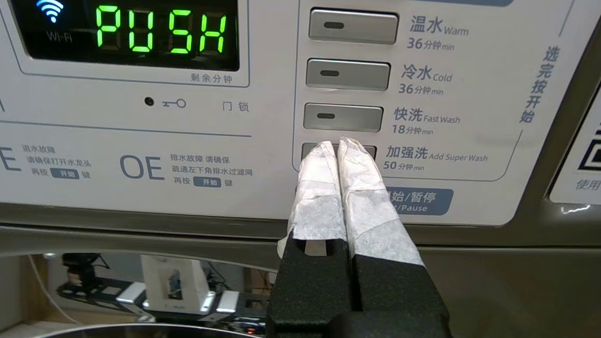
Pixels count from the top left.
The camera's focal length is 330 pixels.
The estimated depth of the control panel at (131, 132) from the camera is 13.4cm.
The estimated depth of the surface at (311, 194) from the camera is 9.9cm.
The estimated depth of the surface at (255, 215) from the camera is 15.1cm.
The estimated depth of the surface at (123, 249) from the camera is 16.3cm.
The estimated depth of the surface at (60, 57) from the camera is 12.2cm.
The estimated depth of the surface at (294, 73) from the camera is 12.2cm.
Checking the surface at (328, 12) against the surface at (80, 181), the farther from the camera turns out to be the surface at (80, 181).
